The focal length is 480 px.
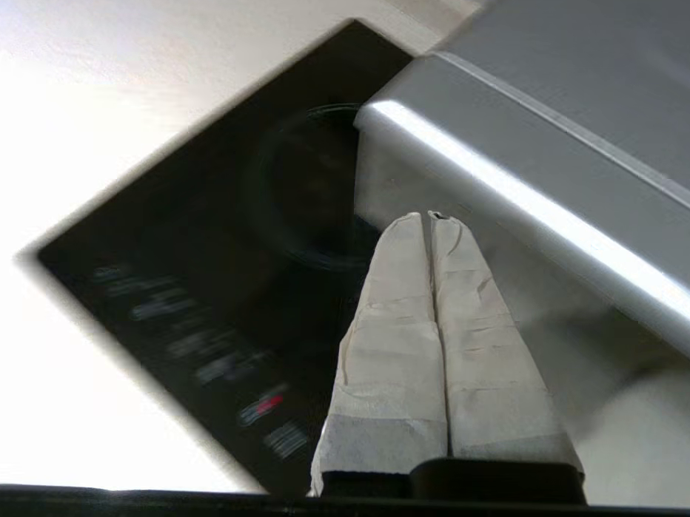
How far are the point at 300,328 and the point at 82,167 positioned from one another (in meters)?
0.266

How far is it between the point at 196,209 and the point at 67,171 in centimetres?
13.3

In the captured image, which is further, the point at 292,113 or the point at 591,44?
the point at 292,113

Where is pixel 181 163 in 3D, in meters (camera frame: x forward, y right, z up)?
(0.460, -0.153, 0.090)

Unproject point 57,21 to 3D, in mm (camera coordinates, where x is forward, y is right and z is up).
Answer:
(555, -323, 268)

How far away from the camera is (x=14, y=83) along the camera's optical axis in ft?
1.679

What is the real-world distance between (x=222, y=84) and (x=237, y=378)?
310mm

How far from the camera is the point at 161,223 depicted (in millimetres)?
431

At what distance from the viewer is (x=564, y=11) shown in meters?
0.142

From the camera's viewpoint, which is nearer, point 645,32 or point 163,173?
point 645,32

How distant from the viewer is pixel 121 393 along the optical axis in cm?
36.8

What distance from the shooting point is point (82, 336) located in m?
0.389

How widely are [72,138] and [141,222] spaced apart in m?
0.127

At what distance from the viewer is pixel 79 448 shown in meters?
0.351

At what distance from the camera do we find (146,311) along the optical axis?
39.5 cm

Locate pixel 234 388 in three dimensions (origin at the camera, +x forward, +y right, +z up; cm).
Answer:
(36.6, -8.3, -9.8)

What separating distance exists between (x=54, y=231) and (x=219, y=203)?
142mm

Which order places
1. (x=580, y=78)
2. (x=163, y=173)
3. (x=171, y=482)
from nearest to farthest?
(x=580, y=78), (x=171, y=482), (x=163, y=173)

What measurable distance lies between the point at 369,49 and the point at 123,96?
0.264 meters

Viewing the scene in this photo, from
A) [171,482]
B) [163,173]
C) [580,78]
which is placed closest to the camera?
[580,78]

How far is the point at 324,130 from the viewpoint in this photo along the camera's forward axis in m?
0.475

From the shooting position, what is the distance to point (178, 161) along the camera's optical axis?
461 millimetres

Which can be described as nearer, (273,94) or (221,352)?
(221,352)
